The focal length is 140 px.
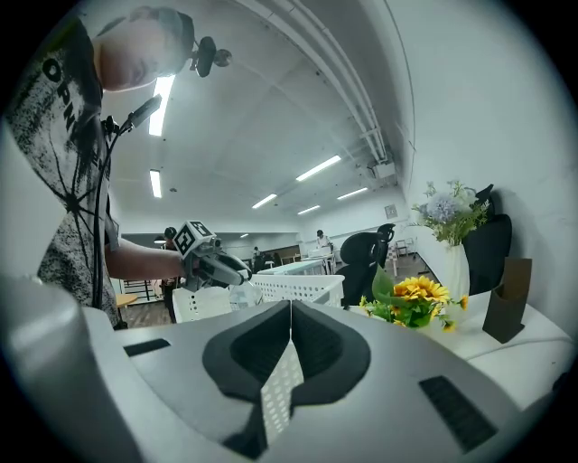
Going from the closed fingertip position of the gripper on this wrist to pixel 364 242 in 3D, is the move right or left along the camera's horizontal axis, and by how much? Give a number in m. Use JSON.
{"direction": "right", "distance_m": 0.378}

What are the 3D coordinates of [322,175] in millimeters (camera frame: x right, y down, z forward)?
(1177, -2098, 4742)

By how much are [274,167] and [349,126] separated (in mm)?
2414

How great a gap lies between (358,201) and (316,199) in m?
1.915

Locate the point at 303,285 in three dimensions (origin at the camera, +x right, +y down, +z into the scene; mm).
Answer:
(30, 122, 306)

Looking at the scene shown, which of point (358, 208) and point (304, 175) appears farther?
point (358, 208)

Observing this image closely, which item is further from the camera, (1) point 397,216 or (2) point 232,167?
(1) point 397,216

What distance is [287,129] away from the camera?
265.6 centimetres

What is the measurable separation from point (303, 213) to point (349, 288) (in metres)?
6.302

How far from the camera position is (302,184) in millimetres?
5190

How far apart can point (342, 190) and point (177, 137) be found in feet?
19.339

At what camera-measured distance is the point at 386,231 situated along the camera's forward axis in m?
1.186

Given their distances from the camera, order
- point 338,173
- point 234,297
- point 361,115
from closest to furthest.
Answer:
point 234,297 → point 361,115 → point 338,173

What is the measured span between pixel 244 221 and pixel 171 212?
2.720 metres

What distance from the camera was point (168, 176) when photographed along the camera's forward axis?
10.258 ft

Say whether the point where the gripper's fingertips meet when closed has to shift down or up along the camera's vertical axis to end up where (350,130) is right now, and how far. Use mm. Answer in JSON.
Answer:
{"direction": "up", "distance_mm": 2506}

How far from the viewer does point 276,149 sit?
3.253 metres

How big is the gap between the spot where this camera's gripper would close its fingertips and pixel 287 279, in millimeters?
246

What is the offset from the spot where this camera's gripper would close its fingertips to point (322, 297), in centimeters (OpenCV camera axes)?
(4.9, 3.2, 5.9)

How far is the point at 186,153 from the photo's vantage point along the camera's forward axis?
2.598 metres

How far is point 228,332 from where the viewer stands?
0.196 ft

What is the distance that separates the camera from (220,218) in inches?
188.02

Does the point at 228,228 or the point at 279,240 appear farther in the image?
the point at 279,240

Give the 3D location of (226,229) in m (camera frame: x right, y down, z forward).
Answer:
(-2.425, -0.137, 4.841)

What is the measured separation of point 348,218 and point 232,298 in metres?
6.058

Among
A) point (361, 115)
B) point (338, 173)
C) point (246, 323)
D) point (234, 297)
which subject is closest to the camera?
point (246, 323)

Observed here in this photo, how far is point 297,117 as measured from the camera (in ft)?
7.674
